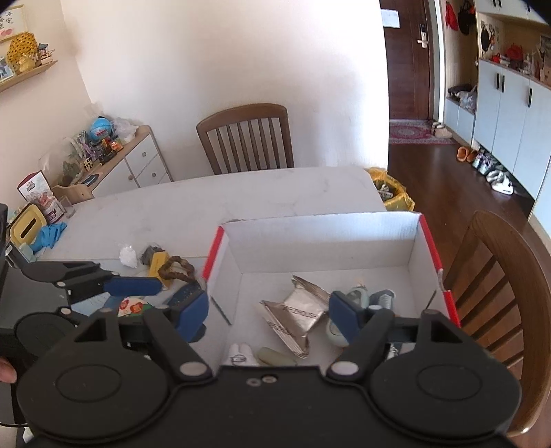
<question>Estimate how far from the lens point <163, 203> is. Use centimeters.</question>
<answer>65 cm</answer>
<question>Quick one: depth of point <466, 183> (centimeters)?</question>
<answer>159 cm</answer>
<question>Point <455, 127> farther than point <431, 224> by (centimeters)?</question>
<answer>60 cm</answer>
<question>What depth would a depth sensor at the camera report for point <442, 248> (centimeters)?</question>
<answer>124 cm</answer>
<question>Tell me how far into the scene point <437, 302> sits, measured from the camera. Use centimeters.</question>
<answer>23 cm</answer>
